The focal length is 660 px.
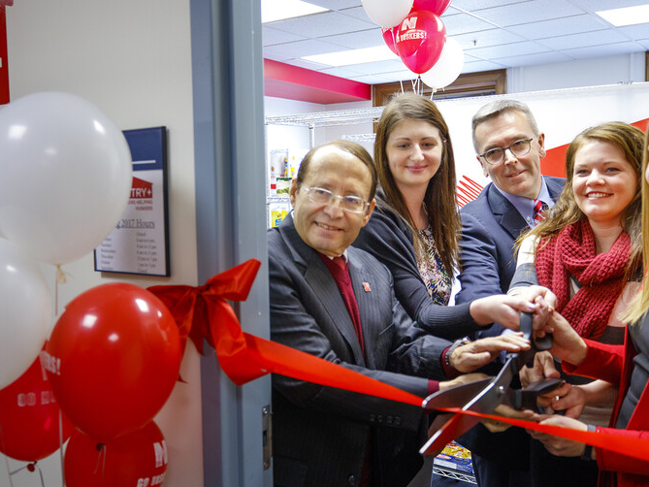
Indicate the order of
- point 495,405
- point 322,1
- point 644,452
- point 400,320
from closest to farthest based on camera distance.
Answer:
point 644,452 → point 495,405 → point 400,320 → point 322,1

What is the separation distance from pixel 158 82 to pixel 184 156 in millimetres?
175

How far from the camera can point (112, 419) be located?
1131 mm

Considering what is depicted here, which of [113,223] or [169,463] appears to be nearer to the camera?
[113,223]

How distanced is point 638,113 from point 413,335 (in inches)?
96.7

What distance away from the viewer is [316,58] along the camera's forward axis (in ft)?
28.3

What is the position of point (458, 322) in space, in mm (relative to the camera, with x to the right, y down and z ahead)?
(331, 196, 1654)

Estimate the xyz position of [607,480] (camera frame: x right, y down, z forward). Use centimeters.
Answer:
(57, 48, 137)

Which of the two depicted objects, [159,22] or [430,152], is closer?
[159,22]

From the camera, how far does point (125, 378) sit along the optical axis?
1.11m

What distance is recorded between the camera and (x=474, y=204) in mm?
2187

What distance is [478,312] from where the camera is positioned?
1.59m

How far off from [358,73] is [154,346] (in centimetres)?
907

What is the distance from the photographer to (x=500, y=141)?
2177 millimetres

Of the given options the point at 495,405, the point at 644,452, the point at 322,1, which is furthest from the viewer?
the point at 322,1

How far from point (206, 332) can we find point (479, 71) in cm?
905

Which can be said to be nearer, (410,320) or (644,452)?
(644,452)

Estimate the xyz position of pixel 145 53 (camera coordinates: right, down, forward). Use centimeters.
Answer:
(-39, -41, 142)

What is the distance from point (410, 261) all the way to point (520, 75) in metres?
8.37

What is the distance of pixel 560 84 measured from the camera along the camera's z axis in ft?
30.0

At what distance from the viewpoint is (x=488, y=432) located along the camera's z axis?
195 cm

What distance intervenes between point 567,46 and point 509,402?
7.71 metres

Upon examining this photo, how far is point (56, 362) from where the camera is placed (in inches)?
45.5
